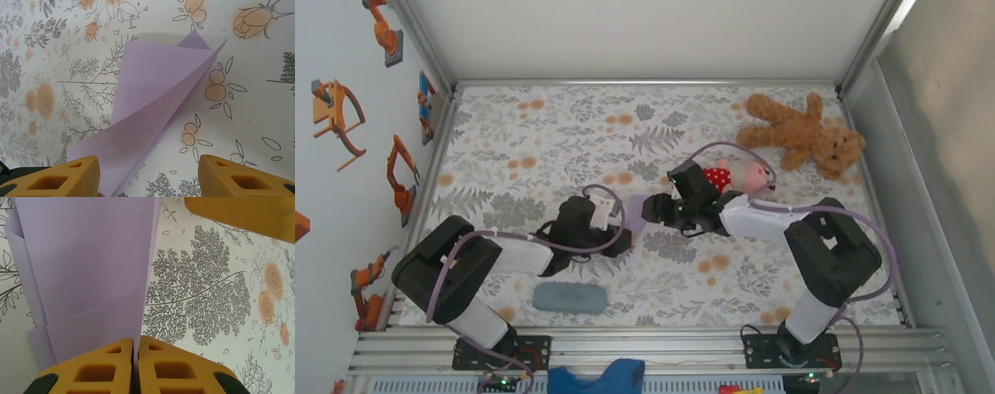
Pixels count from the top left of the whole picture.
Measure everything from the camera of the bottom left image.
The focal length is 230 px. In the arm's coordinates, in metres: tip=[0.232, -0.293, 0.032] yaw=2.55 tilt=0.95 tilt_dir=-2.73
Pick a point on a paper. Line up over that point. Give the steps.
Paper: at (86, 226)
Spot straight below the gripper: (103, 347)
Error right in the picture ≈ -0.016 m
Error up in the picture ≈ 0.057 m
Picture right, in the arm's axes = (cos(yaw), sin(yaw)) = (cos(2.55), sin(2.55)) = (-0.830, 0.558)
Picture up, in the arm's axes = (-sin(yaw), cos(yaw)) = (-0.558, -0.830)
Move = error right × picture right + error up × picture up = -0.016 × (-0.830, 0.558) + 0.057 × (-0.558, -0.830) = (-0.019, -0.056) m
Target = tip + move = (0.232, -0.293) + (-0.019, -0.056) = (0.213, -0.349) m
Length of the move = √((-0.019)² + (-0.056)²) = 0.059 m
Lined up before moving (within 0.02 m)? 0.059 ≥ 0.02, so no
